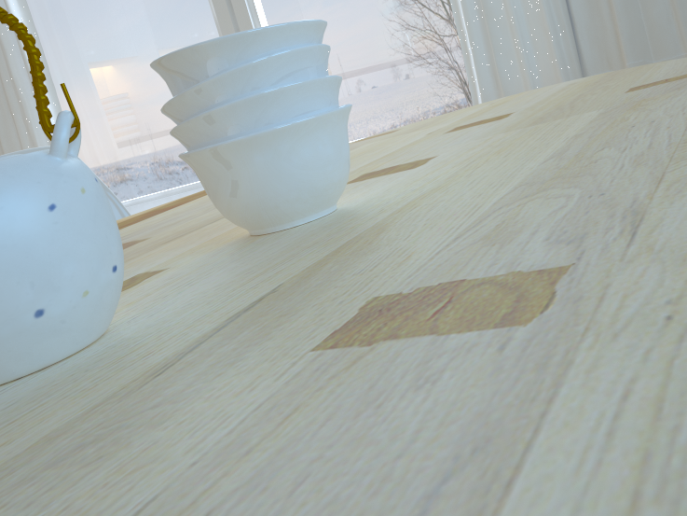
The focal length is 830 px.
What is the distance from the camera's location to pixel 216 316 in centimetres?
43

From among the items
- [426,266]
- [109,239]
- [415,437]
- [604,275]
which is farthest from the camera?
[109,239]

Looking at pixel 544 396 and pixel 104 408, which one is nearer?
pixel 544 396

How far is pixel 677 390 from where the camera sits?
0.20m

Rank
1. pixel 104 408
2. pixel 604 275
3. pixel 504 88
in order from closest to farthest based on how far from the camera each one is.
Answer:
1. pixel 604 275
2. pixel 104 408
3. pixel 504 88

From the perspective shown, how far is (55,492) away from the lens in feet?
0.85

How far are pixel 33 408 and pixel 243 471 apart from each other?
0.17m

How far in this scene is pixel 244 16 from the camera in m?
3.26

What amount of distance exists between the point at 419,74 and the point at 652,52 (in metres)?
0.87

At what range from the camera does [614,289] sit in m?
0.28

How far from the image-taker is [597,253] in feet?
1.10

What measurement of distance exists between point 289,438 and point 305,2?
3.10 meters

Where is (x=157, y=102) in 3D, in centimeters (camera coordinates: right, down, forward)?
(-82, -69, 362)

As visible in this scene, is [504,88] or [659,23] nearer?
[659,23]

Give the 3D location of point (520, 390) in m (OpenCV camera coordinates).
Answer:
(0.05, 0.04, 0.23)

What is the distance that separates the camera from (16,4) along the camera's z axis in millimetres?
3638

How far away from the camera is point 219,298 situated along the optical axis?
0.48m

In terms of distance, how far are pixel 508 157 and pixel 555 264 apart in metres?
0.38

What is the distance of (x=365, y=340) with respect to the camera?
31 centimetres

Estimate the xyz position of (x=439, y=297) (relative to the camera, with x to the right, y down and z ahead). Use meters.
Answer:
(0.04, 0.02, 0.34)

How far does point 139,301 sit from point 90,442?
0.26 meters

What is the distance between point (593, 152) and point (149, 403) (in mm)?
397
